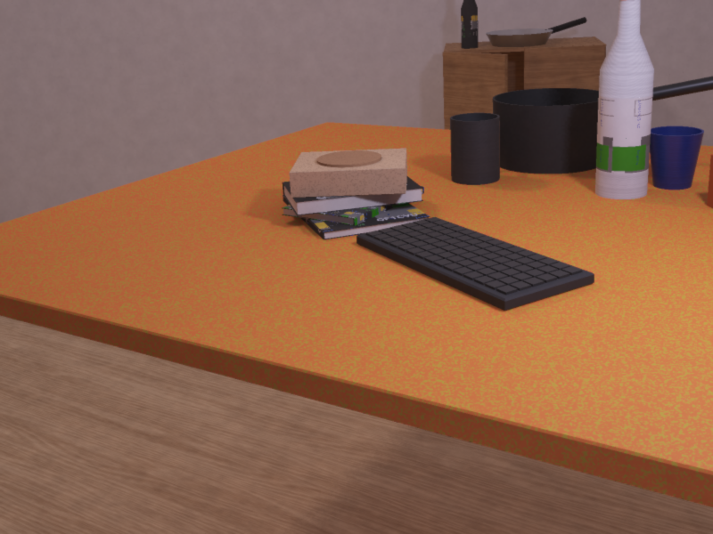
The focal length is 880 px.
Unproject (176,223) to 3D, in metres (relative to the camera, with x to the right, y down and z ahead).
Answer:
(-0.269, -0.065, 1.318)

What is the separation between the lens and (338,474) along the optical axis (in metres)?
2.063

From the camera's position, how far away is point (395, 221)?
123.0 cm

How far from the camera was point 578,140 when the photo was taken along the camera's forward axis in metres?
1.463

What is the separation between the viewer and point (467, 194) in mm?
1386

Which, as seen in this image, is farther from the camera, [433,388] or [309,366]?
[309,366]

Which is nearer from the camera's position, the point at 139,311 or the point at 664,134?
the point at 139,311

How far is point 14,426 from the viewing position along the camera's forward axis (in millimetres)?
2370

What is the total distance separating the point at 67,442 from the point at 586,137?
154.2 centimetres

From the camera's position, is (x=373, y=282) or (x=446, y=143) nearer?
(x=373, y=282)

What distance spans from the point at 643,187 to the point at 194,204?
0.697m

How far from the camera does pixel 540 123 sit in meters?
1.455

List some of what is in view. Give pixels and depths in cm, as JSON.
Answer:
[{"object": "mug", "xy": [475, 149], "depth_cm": 141.9}, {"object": "pot", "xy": [560, 126], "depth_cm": 145.1}, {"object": "coaster", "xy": [348, 158], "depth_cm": 128.8}]

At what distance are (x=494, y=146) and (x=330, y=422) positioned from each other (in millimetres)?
1099

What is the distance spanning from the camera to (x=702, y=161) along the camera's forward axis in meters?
1.507

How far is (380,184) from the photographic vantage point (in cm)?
124.3

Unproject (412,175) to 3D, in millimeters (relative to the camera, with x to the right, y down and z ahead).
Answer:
(96, -158, 1524)

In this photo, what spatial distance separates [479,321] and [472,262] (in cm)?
13.9
